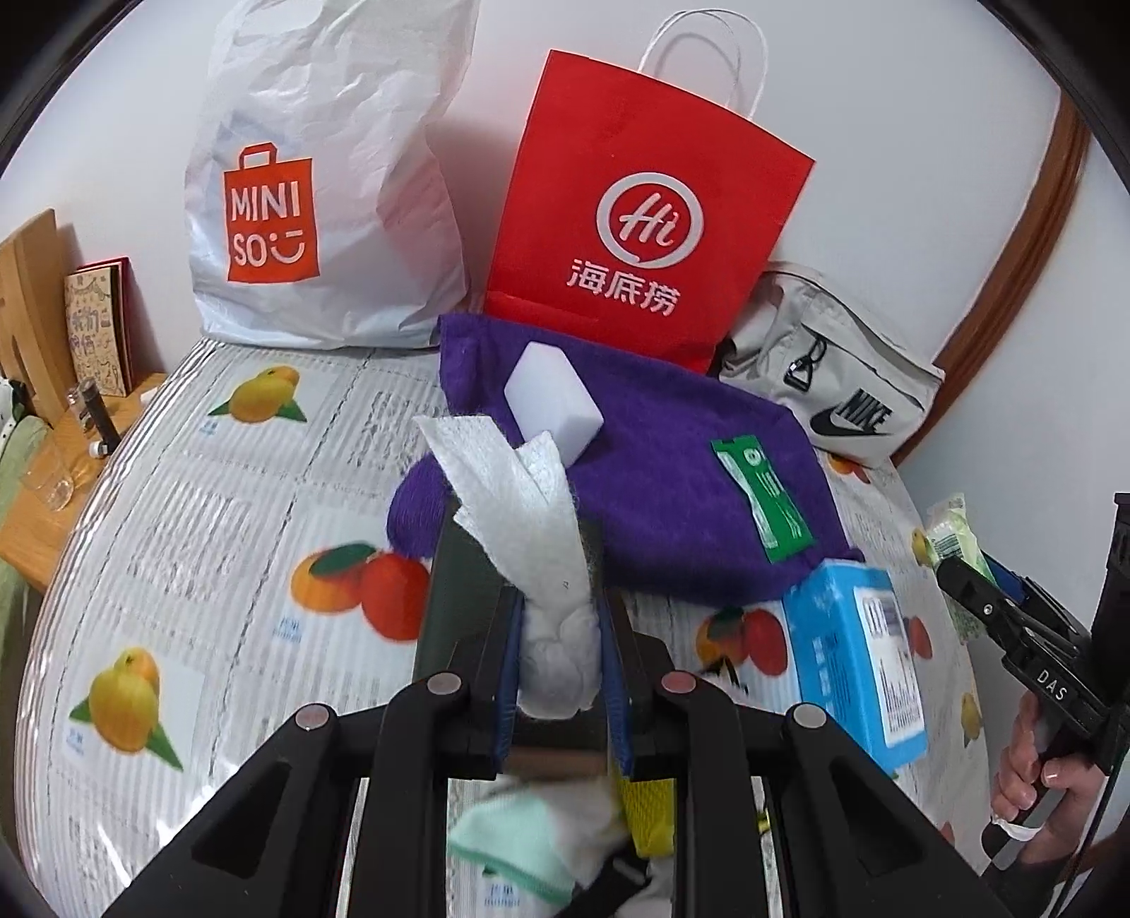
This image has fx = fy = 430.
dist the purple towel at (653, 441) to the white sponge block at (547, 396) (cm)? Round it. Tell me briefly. 12 cm
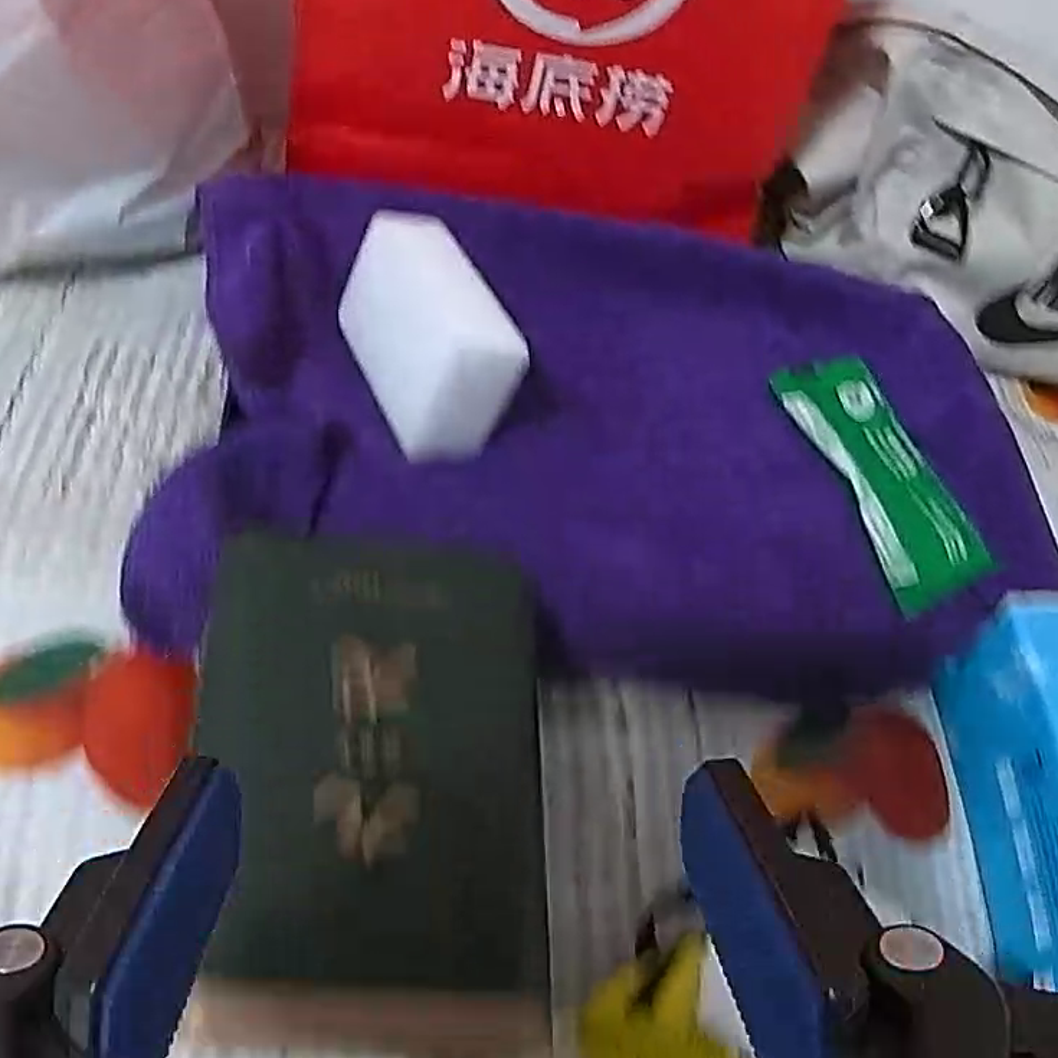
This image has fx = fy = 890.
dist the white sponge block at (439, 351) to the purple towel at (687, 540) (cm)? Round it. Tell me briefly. 11 cm
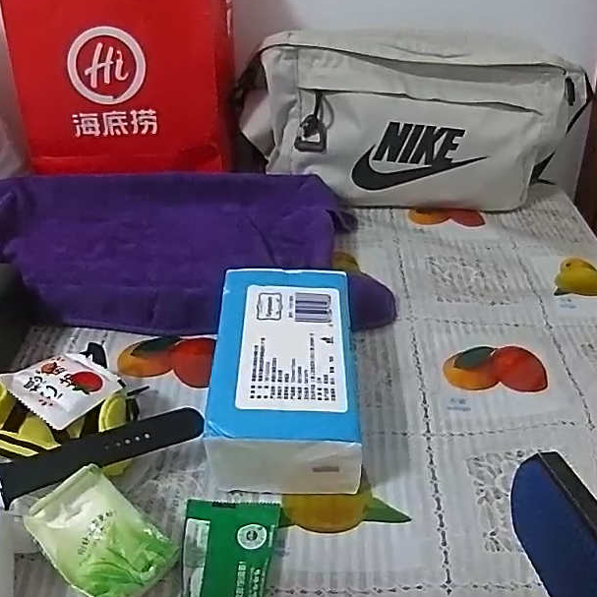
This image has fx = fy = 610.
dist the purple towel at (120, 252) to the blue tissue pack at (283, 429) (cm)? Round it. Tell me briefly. 31 cm
